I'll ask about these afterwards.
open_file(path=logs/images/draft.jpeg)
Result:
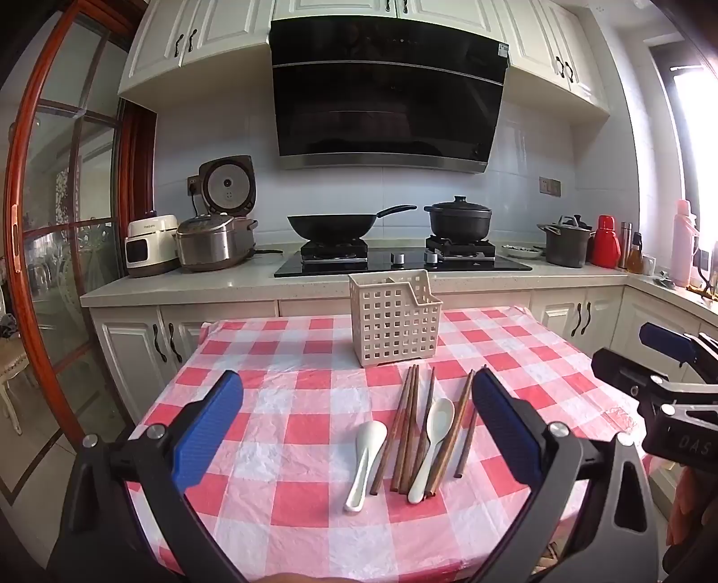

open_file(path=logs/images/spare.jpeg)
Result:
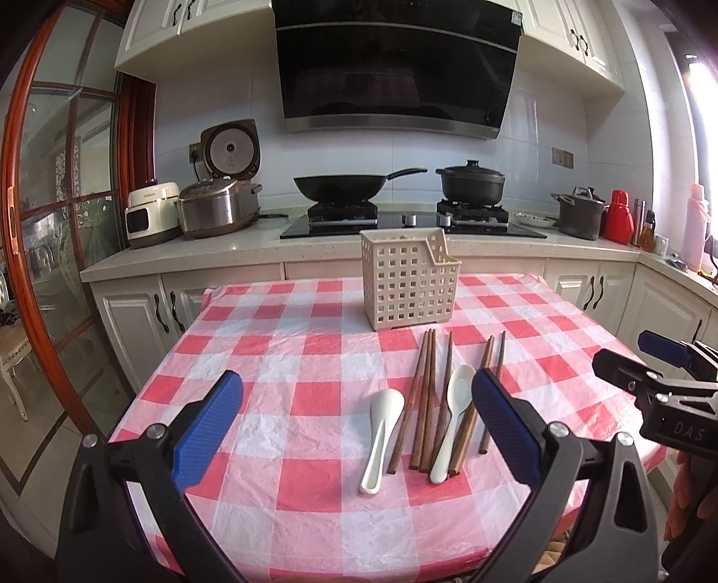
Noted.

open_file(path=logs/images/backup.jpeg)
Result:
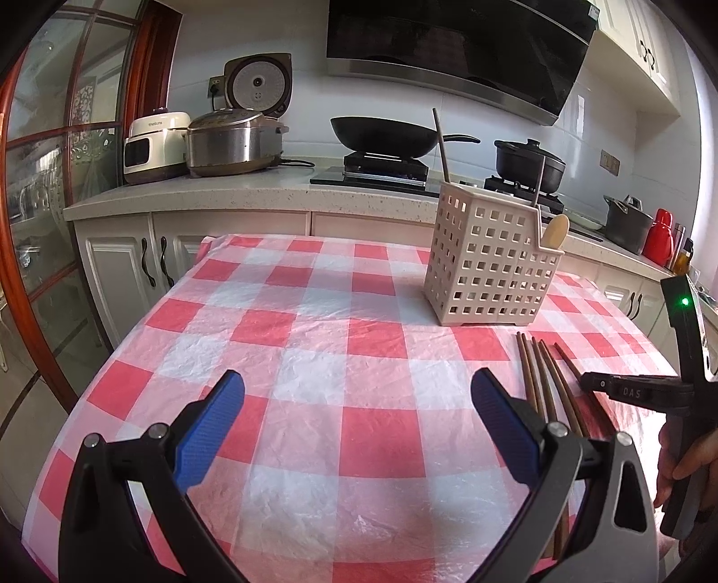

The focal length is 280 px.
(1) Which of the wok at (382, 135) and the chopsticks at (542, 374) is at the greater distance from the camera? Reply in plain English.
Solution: Of the wok at (382, 135) and the chopsticks at (542, 374), the one farther from the camera is the wok.
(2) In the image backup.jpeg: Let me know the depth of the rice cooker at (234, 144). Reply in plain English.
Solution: The rice cooker at (234, 144) has a depth from the camera of 59 cm.
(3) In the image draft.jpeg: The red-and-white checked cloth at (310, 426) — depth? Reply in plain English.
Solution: The camera sees the red-and-white checked cloth at (310, 426) at a depth of 33 cm.
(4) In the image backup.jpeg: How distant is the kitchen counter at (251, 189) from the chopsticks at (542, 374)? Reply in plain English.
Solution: The actual distance between the chopsticks at (542, 374) and the kitchen counter at (251, 189) is close to 52 cm.
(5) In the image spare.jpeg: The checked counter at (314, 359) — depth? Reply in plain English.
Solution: From the look of it, the checked counter at (314, 359) is 38 cm from the camera.
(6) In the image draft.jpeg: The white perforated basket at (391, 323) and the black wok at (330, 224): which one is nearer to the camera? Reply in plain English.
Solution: Between the white perforated basket at (391, 323) and the black wok at (330, 224), the one more in the foreground is the white perforated basket.
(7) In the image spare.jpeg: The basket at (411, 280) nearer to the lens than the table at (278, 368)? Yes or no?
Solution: no
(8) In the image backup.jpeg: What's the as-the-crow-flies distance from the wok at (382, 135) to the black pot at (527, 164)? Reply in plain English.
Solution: The distance from the wok at (382, 135) to the black pot at (527, 164) is 43 cm.
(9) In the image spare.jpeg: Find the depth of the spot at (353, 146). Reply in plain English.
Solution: The camera sees the spot at (353, 146) at a depth of 107 cm.
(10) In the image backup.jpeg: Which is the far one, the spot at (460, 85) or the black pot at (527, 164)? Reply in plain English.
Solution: Of the spot at (460, 85) and the black pot at (527, 164), the one sitting further away is the spot at (460, 85).
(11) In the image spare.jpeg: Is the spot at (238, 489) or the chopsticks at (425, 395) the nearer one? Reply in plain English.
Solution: Between the chopsticks at (425, 395) and the spot at (238, 489), the nearer to the camera turns out to be the spot at (238, 489).
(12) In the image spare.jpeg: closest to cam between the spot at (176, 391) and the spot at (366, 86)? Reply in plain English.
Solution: Of the spot at (366, 86) and the spot at (176, 391), the one nearer the lens is the spot at (176, 391).
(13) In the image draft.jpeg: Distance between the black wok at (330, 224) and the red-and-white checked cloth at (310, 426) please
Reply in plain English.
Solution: The black wok at (330, 224) and the red-and-white checked cloth at (310, 426) sit about 63 cm from each other.
